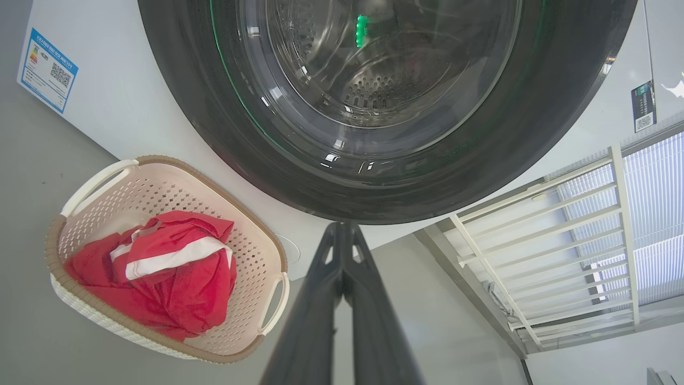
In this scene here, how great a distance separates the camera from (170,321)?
36.6 cm

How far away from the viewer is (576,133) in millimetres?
318

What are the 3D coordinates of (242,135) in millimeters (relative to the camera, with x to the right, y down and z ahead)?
(-148, -103, 381)

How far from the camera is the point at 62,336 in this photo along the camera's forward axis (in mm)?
313

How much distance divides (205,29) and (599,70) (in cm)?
43.0

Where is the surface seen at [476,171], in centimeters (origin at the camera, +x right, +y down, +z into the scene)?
(18.2, -4.5, 35.1)

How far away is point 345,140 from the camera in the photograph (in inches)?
16.16

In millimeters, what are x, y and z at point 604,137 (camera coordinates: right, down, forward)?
(322, -83, 305)

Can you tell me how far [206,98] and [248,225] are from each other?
236 millimetres

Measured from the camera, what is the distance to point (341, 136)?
40.9 cm

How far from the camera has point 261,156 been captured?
39.9 centimetres

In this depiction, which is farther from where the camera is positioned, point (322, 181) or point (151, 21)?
point (322, 181)

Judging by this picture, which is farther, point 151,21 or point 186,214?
point 186,214

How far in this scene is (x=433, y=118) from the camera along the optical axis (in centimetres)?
37.1

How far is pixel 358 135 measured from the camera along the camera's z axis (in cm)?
40.6

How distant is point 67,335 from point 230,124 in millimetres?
354

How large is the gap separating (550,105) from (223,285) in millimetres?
502

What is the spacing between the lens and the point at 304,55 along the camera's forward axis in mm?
354

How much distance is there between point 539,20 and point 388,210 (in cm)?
28.4

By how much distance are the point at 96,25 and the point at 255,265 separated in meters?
0.43

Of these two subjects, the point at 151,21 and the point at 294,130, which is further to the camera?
the point at 294,130
